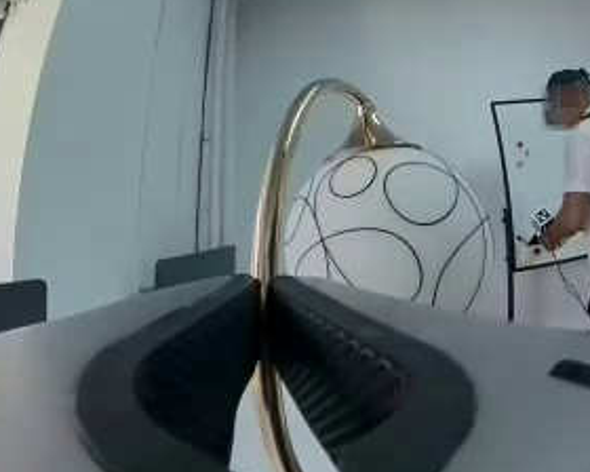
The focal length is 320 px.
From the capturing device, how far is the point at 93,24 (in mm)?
626

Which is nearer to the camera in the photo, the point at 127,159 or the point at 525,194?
the point at 127,159

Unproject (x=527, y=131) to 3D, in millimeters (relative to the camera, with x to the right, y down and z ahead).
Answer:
(1259, -462, 1465)

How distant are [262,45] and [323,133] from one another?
733 mm

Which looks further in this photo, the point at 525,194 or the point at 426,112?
the point at 426,112

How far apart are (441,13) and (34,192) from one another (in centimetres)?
244.3

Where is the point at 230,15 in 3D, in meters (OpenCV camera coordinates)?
(-0.384, -1.326, 1.588)

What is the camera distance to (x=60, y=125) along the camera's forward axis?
59.9 cm

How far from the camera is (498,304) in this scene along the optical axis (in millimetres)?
1765

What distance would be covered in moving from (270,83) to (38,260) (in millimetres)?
1674

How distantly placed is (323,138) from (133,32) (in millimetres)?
1312

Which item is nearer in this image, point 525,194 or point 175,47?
point 175,47

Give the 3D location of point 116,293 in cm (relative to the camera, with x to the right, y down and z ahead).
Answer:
(-52.5, 20.2, 91.5)

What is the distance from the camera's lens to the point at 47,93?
1.761 ft

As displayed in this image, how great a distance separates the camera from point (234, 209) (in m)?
1.901

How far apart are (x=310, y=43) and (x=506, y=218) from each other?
1.551 metres

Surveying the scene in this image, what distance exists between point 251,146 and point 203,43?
27.15 inches

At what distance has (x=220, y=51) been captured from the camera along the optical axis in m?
1.517

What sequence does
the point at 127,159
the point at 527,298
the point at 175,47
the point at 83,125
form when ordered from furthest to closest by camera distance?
the point at 527,298, the point at 175,47, the point at 127,159, the point at 83,125

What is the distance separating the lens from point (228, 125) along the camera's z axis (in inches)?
65.43

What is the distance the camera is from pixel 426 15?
1.748 m

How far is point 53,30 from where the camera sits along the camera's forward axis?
0.500 meters

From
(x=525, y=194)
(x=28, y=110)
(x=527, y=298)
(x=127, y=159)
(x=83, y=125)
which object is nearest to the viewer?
(x=28, y=110)
